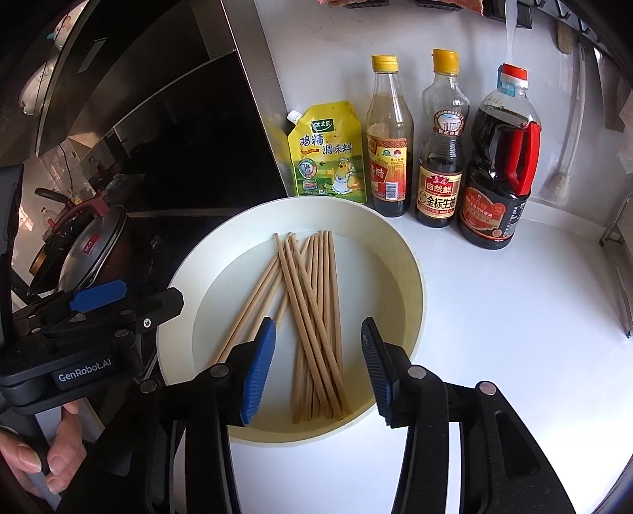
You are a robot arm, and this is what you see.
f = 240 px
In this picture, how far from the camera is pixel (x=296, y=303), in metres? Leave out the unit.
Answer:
0.27
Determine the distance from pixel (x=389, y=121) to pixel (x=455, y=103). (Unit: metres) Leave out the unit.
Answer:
0.09
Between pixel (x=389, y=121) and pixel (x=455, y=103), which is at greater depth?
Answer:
pixel (x=389, y=121)
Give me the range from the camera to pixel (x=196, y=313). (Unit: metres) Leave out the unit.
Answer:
0.30
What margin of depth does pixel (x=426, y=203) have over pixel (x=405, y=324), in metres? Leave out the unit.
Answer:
0.08
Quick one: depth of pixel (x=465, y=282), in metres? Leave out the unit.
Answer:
0.28
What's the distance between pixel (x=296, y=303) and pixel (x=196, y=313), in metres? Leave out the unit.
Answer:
0.15
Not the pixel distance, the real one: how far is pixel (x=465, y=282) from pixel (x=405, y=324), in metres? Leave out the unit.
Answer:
0.12
